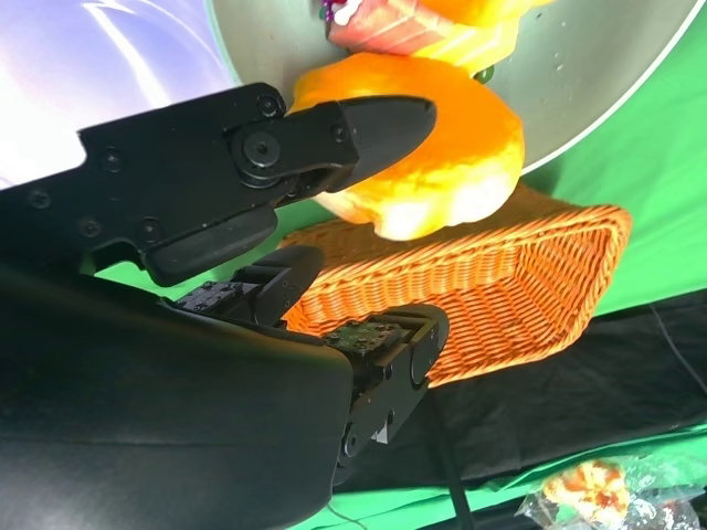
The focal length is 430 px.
Out of the spot at pixel [540, 485] and the spot at pixel [335, 215], which is closer in?
The spot at pixel [335, 215].

Please tell me the depth of the spot at pixel [481, 285] as seen from the camera.
About 443mm.

How much larger is the depth of the spot at pixel [120, 77] than that of the spot at pixel [93, 211]?
About 170mm.

Does the spot at pixel [485, 364] fall at a range of less than 300mm from the camera? Answer yes or no.
No.

